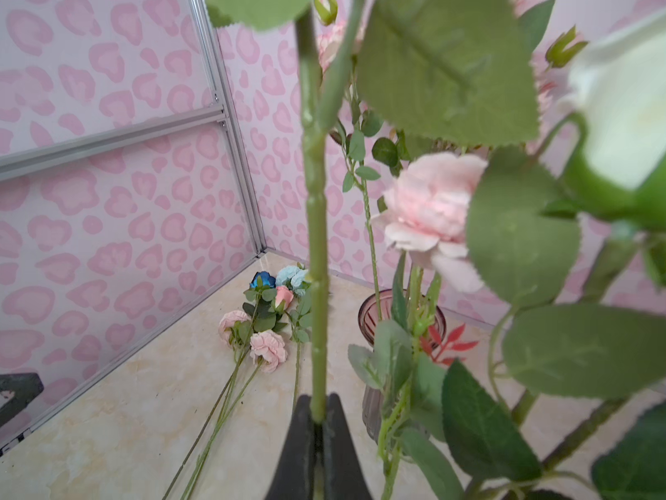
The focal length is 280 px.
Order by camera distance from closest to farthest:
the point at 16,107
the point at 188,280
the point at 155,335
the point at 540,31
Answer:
the point at 540,31 → the point at 16,107 → the point at 155,335 → the point at 188,280

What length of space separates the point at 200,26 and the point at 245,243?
53.7 centimetres

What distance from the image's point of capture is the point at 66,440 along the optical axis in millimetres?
447

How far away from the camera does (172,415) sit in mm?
472

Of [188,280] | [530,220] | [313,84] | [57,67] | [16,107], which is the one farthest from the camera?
[188,280]

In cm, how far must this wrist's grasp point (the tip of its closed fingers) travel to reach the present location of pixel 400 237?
7.8

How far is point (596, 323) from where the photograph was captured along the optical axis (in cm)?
8.2

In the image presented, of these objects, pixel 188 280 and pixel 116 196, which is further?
pixel 188 280

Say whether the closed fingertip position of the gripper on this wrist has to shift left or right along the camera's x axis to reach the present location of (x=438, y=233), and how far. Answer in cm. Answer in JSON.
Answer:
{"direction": "right", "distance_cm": 5.3}

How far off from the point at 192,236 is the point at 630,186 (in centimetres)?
80.6

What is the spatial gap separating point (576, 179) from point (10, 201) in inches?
28.46

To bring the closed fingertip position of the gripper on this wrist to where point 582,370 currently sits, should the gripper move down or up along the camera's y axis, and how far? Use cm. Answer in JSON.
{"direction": "up", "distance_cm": 1.7}

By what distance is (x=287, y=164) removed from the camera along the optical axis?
2.339ft

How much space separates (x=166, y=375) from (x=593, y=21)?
0.828m

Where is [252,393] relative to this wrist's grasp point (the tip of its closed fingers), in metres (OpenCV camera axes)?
(-0.139, 0.192, 0.402)

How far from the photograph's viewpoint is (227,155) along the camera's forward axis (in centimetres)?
77.0

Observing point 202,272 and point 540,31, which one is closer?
point 540,31

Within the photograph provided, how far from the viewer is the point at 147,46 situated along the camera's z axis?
559 millimetres

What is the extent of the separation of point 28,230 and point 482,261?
0.706 m

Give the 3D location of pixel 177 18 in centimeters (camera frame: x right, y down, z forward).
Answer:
(-34.3, -47.6, 59.2)

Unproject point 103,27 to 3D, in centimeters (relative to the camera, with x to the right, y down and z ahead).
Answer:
(-43.1, -38.9, 49.6)

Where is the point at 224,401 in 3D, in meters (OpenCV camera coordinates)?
(-0.188, 0.245, 0.471)

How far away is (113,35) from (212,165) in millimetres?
300

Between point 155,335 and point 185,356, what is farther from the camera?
point 155,335

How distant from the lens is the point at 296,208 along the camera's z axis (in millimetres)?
771

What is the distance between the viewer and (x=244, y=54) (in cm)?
62.9

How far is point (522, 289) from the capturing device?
0.108 m
